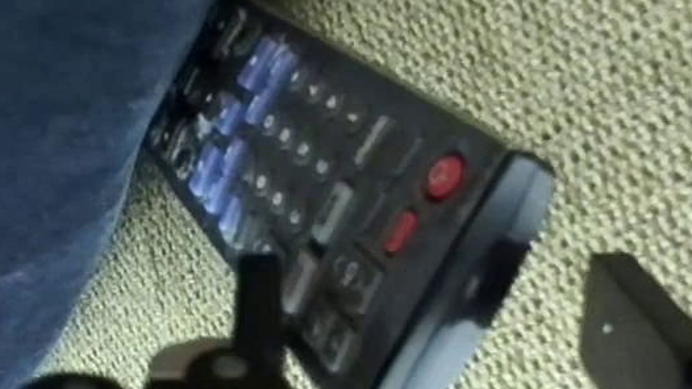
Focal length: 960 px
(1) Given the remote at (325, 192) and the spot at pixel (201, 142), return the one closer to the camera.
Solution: The remote at (325, 192).
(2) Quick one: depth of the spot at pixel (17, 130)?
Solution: 7.7 inches.
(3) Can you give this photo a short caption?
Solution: A black remote on woven fabric
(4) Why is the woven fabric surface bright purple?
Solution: The woven surface isn't purple; it's a beige or cream colour.
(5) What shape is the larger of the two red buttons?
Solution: Round
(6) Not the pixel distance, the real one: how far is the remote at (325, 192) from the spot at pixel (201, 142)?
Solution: 2.1 inches.
